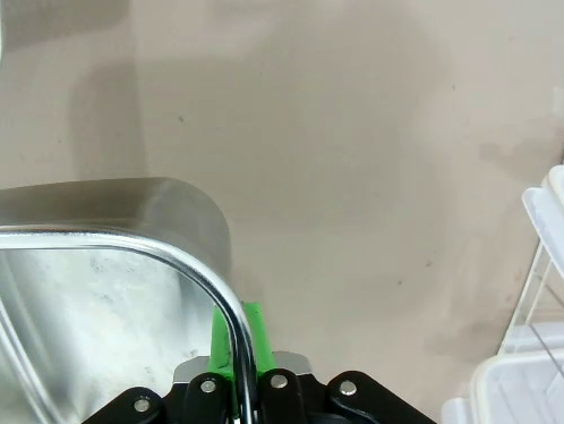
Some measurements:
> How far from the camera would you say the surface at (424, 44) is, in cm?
about 21.3 centimetres
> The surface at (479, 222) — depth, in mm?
about 255 millimetres
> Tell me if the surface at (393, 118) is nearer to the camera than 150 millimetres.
no
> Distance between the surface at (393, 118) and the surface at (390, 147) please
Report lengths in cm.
about 1.8 centimetres
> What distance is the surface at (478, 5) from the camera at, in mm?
about 202 millimetres
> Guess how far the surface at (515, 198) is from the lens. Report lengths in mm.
about 248 millimetres
